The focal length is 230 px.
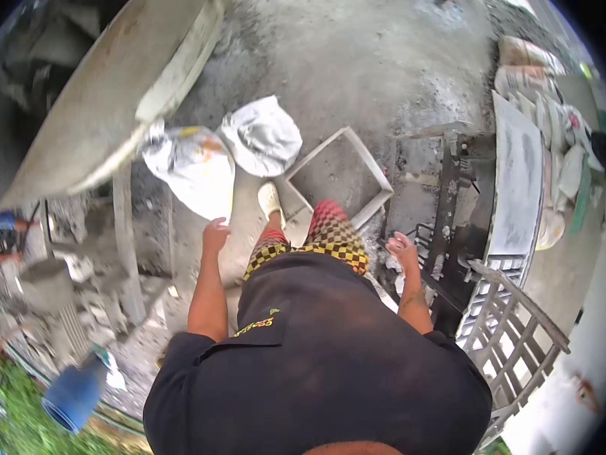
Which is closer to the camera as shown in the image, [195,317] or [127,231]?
[195,317]

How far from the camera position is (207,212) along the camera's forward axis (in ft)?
3.765

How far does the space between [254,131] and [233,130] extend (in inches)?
5.02

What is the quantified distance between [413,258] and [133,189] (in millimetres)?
1511

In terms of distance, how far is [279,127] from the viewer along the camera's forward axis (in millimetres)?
1021

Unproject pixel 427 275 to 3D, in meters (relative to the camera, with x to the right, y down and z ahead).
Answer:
(0.572, 0.209, 0.936)

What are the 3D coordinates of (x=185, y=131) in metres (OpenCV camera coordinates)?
(-0.481, -0.411, 0.828)

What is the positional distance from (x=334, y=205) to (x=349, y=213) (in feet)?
2.012

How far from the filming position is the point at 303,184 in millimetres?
1302

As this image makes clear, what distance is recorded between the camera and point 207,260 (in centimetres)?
53.9

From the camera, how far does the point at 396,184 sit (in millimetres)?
1386

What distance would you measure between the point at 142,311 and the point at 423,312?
114.9 centimetres

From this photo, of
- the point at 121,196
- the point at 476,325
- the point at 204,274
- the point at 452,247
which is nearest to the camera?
the point at 204,274

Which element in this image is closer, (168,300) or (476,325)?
(476,325)

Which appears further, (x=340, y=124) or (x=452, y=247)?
(x=340, y=124)

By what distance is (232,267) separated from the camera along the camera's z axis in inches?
52.04

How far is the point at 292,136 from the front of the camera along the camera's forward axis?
106.8 centimetres

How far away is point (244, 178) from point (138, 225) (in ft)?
2.550

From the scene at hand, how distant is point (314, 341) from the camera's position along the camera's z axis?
20.9cm

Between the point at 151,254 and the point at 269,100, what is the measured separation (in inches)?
46.59

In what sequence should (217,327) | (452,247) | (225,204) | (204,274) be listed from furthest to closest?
(225,204)
(452,247)
(204,274)
(217,327)

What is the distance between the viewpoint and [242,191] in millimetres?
1216

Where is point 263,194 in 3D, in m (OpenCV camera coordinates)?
(-0.215, -0.179, 1.243)
